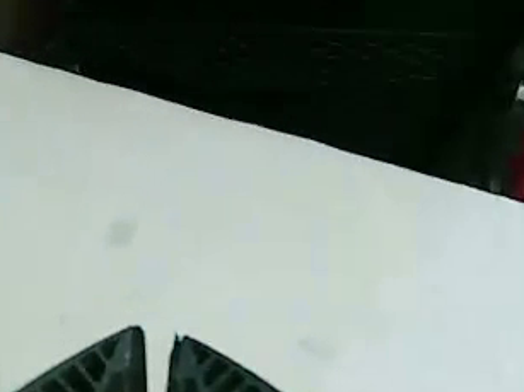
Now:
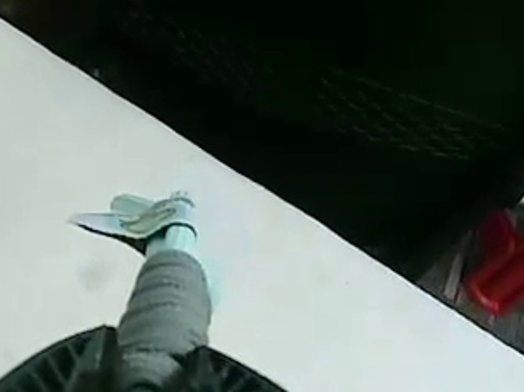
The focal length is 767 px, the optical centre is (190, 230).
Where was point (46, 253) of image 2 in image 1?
[163, 247]
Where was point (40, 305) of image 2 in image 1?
[167, 291]
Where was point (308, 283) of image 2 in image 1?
[406, 231]
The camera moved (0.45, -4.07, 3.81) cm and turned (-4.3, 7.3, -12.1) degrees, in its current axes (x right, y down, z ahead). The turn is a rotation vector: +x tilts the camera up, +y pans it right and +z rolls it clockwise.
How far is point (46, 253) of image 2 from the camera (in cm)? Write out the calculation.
Match in image 1: (163, 247)
Lens distortion: small
Without the rotation = (163, 247) rotated by (4.3, -7.3, 12.1) degrees = (68, 173)
Shift in y = 173 - 253 = -80 px
Pixels from centre = 173 - 230 = -57 px
Depth = (focal length · move down - pixels from centre · move ahead) / shift = (767 · (-4.07) - (-57) · 3.81) / (-80) = (-3121.69 - (-217.17)) / (-80) = -2904.52 / (-80) = 36.3 cm
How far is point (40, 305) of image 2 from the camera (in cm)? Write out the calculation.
Match in image 1: (167, 291)
Lens distortion: small
Without the rotation = (167, 291) rotated by (4.3, -7.3, 12.1) degrees = (63, 217)
Shift in y = 217 - 305 = -88 px
Pixels from centre = 217 - 230 = -13 px
Depth = (focal length · move down - pixels from centre · move ahead) / shift = (767 · (-4.07) - (-13) · 3.81) / (-88) = (-3121.69 - (-49.53)) / (-88) = -3072.16 / (-88) = 34.9 cm
